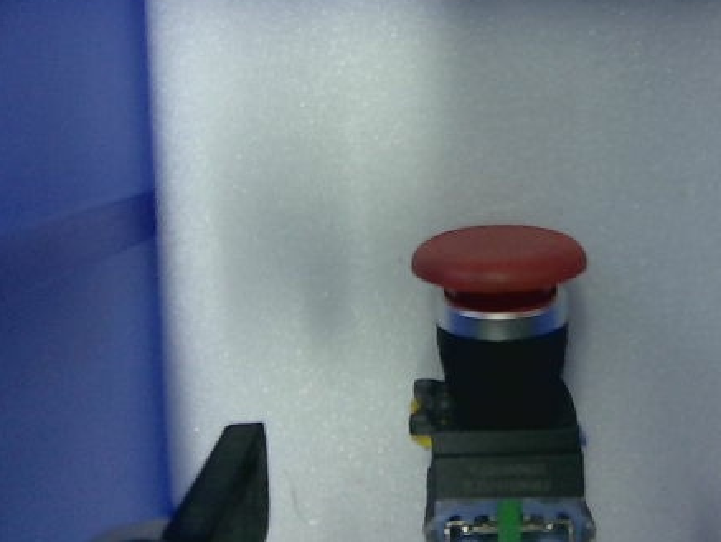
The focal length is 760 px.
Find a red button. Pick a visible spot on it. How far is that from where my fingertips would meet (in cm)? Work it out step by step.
Where the fingertips would meet: pixel (507, 438), depth ≈ 16.0 cm
Red button: pixel (479, 260), depth ≈ 15.9 cm
Ahead = object depth − fingertip depth = 15.9 − 16.0 = -0.1 cm
Right of the fingertips ≈ -0.6 cm
Down from the fingertips ≈ -3.7 cm
Total distance = √(ahead² + right² + down²) = √((-0.1)² + (-0.6)² + (-3.7)²) = 3.7 cm
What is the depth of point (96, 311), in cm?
16.3
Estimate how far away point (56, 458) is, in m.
0.148
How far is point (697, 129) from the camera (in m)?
0.186
